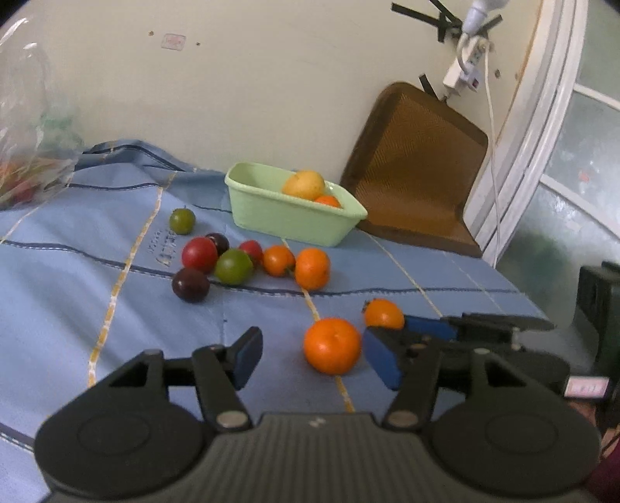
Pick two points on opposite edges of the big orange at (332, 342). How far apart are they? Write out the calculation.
Physical size ~ 3.8 cm
Edge pixels: (332, 318), (332, 374)
Size in pixels = 374 - 318 = 56 px
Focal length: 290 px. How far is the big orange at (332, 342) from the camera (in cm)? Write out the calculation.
Depth = focal length * physical size / size in pixels = 290 * 3.8 / 56 = 19.7 cm
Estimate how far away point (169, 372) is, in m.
0.087
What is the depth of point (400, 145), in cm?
50.3
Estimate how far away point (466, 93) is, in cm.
50.0
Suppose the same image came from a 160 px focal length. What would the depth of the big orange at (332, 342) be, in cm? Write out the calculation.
Depth = focal length * physical size / size in pixels = 160 * 3.8 / 56 = 10.9 cm
